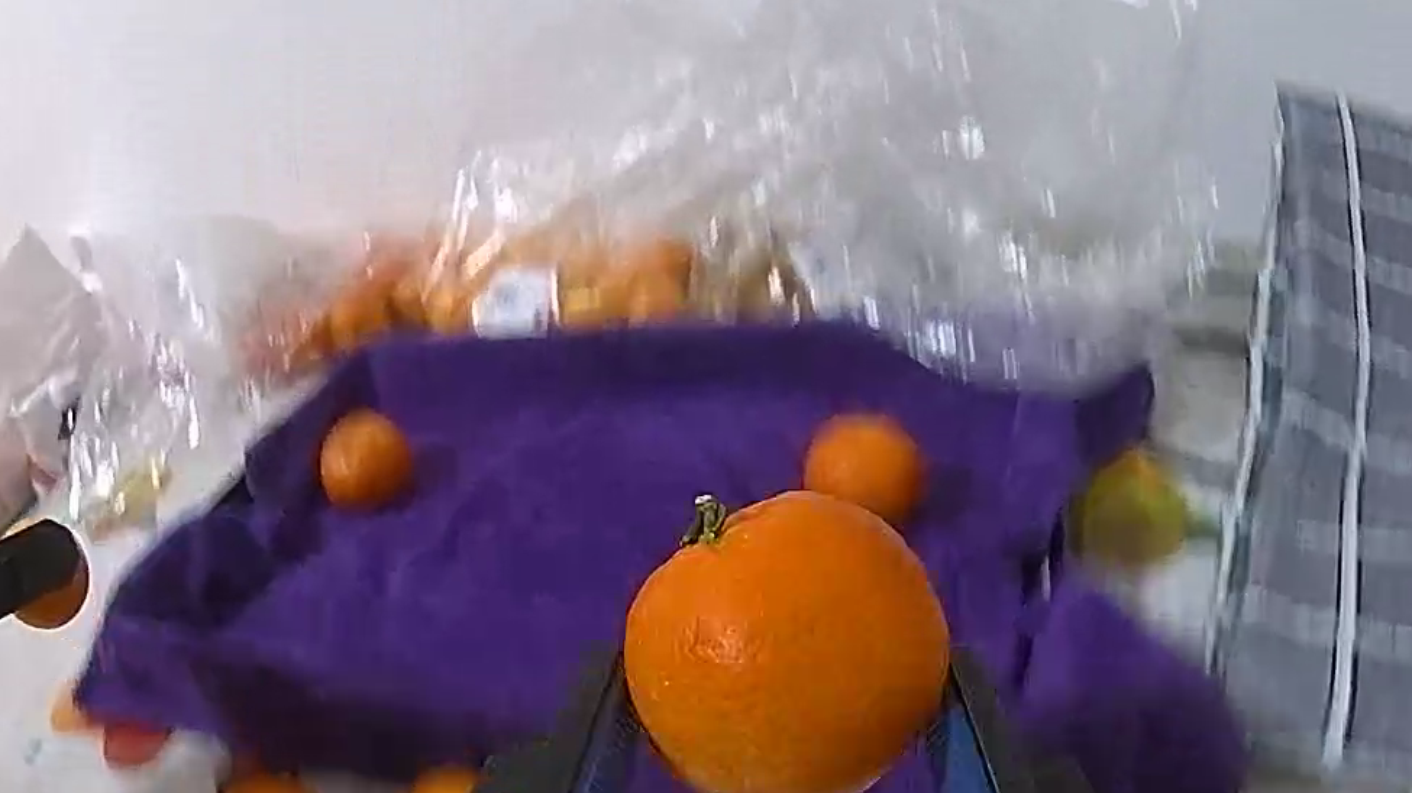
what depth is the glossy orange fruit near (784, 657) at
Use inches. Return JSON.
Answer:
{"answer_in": 3.8}
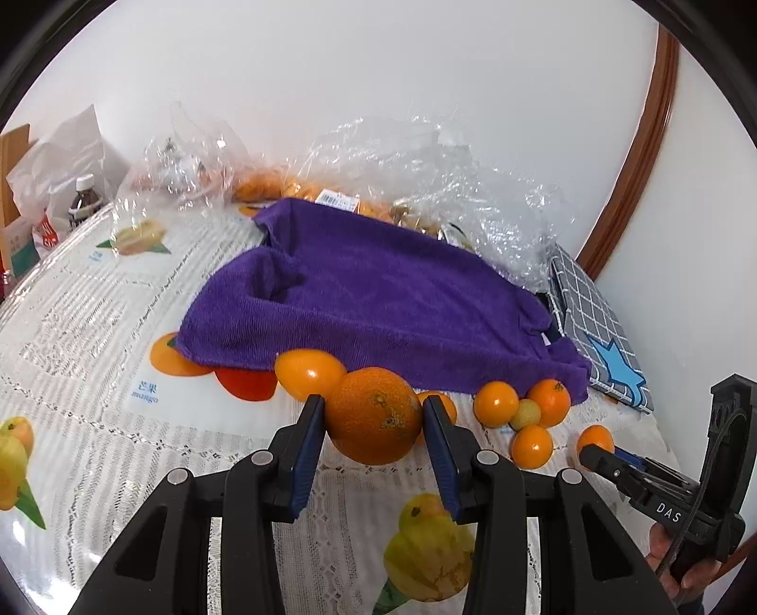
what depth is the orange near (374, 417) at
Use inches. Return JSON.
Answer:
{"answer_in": 4.1}
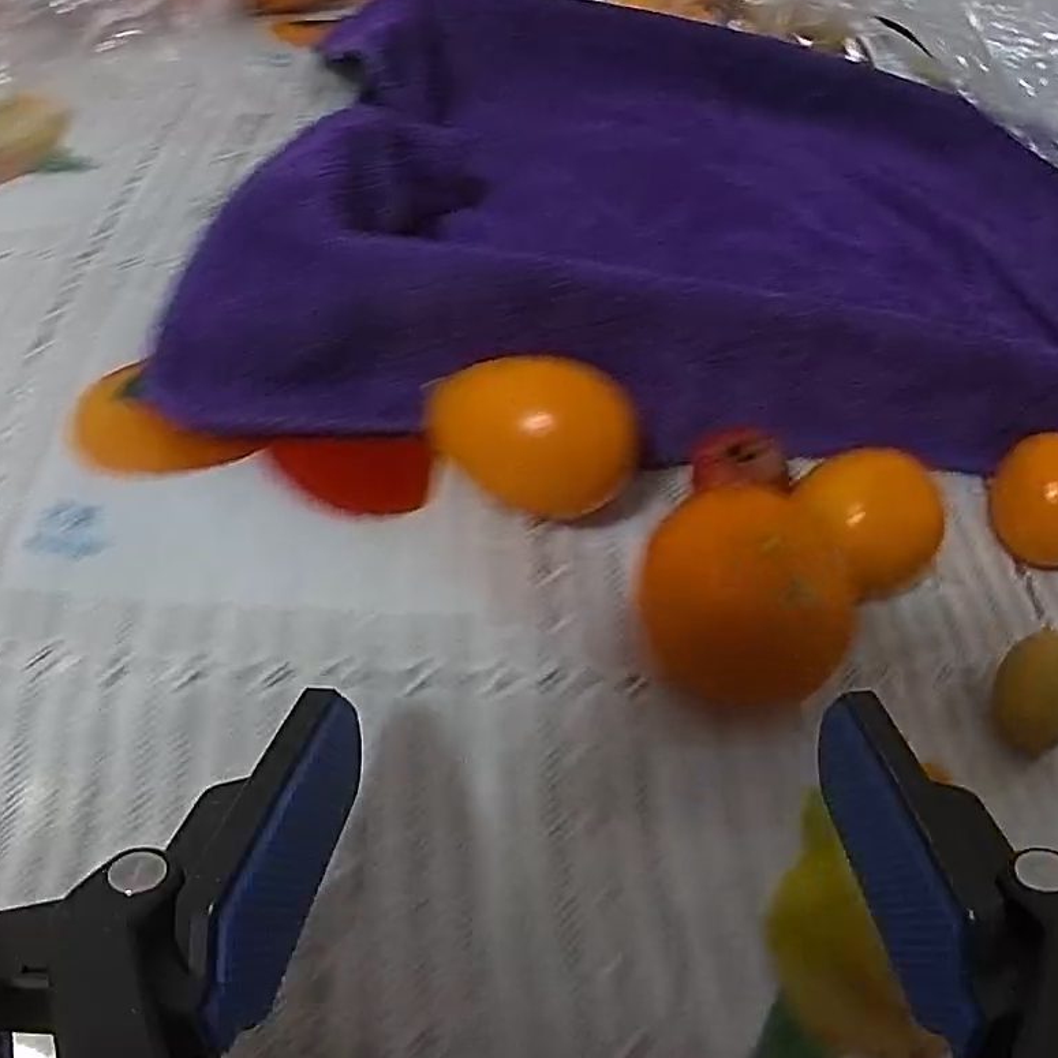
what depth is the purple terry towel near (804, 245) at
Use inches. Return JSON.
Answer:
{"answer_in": 10.6}
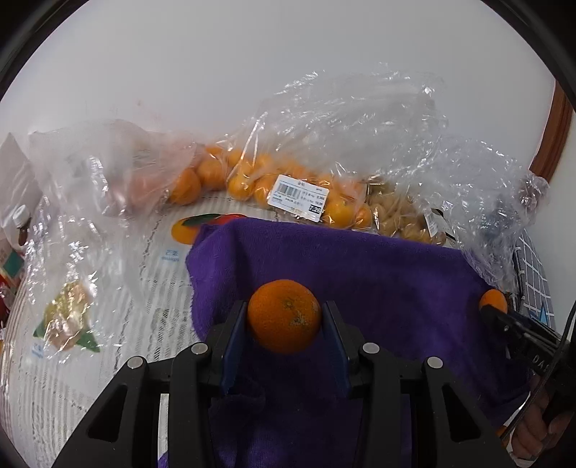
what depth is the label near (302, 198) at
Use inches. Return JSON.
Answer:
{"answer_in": 9.0}
